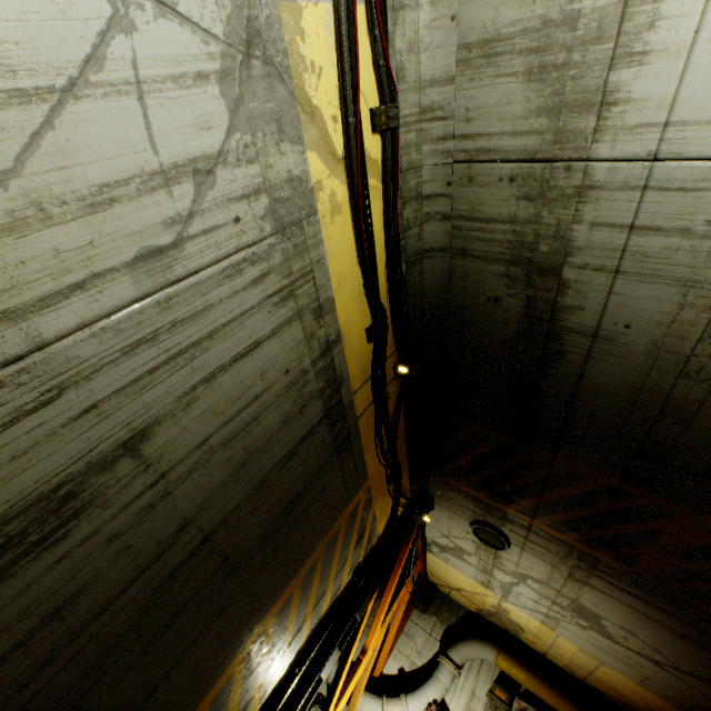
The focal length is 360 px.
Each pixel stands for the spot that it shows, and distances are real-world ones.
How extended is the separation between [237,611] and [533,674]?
9.30 m

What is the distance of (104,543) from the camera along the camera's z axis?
2.32 m

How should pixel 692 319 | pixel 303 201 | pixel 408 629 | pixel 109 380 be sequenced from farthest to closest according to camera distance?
1. pixel 408 629
2. pixel 692 319
3. pixel 303 201
4. pixel 109 380

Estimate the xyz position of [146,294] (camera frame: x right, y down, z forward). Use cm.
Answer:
(-123, -36, 209)

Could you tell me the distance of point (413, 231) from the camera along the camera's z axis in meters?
4.31

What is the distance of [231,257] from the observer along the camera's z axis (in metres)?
2.48

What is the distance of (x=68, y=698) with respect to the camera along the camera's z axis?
2.42m

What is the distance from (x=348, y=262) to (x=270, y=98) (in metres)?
1.49

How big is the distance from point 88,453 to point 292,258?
6.32 feet

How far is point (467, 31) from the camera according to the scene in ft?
10.4

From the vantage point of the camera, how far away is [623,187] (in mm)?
3123

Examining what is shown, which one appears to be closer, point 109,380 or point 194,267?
point 109,380

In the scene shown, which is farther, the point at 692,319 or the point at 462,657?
the point at 462,657

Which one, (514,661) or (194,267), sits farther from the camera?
(514,661)

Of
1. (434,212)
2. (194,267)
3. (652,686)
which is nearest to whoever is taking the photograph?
(194,267)

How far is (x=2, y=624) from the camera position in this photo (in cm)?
197

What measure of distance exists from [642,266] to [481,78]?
2315mm

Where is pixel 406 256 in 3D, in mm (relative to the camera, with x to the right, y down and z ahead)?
(625, -1229, 4395)

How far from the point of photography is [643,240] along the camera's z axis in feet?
10.7

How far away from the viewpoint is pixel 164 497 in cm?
259

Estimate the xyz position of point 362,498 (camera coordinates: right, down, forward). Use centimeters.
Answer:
(11, 217, 541)

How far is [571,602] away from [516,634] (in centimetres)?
353

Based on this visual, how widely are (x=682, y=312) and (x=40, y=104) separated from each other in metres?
4.88
